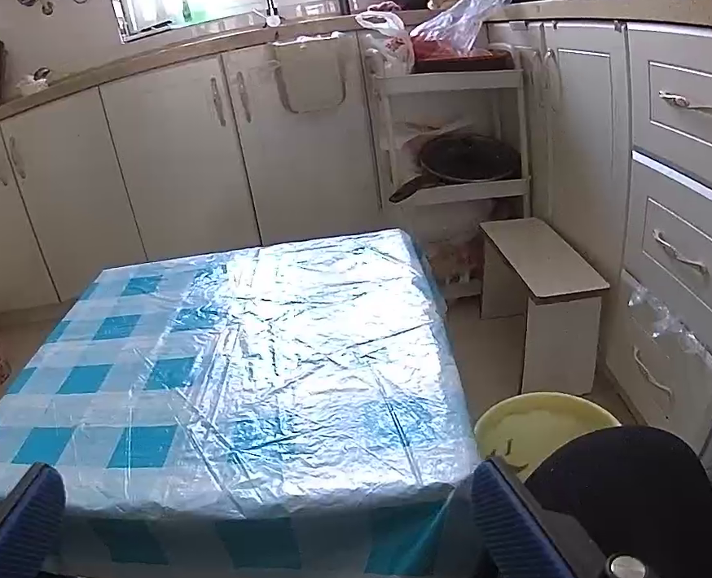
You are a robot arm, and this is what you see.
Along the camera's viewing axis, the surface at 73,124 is 124.4 cm out.
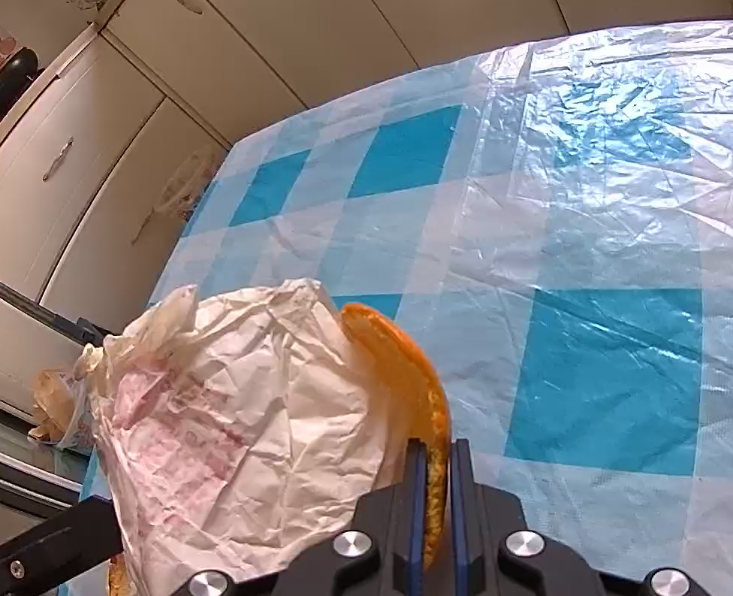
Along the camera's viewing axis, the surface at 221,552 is 10.6 cm out.
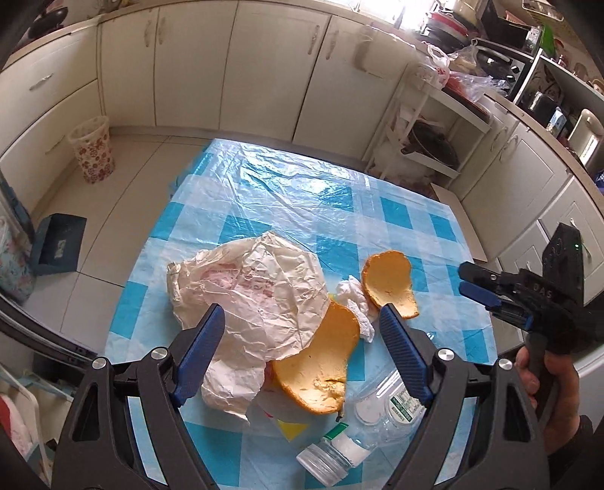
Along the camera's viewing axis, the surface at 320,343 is 18.1 cm out.
